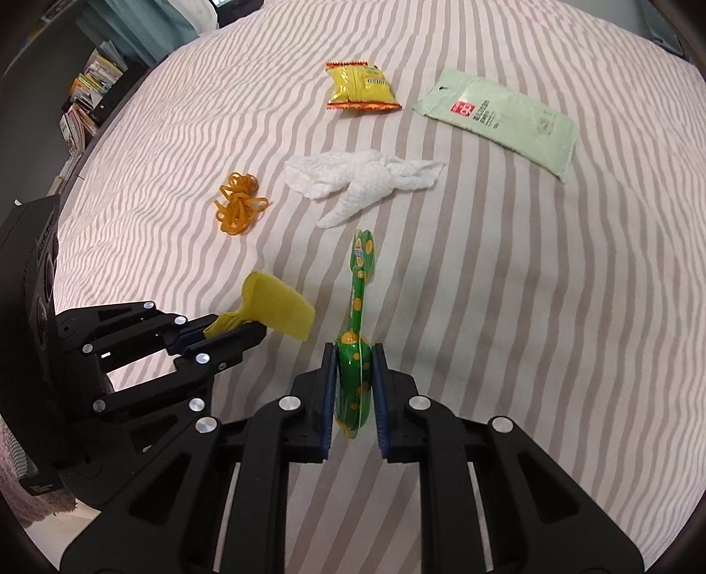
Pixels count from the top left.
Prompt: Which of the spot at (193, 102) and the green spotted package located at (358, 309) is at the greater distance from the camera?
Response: Of the spot at (193, 102) and the green spotted package located at (358, 309), the one with the larger depth is the spot at (193, 102).

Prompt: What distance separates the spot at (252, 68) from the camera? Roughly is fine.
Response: Measured from the camera, the spot at (252, 68) is 34 cm away.

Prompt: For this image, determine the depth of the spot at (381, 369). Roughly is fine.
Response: The spot at (381, 369) appears at a camera distance of 10 cm.

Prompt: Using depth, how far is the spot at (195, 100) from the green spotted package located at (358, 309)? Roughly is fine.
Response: As the crow flies, the spot at (195, 100) to the green spotted package located at (358, 309) is 55 cm.

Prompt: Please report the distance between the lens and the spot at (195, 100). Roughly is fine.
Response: The camera sees the spot at (195, 100) at a depth of 37 cm.

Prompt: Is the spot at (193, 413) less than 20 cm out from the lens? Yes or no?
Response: Yes

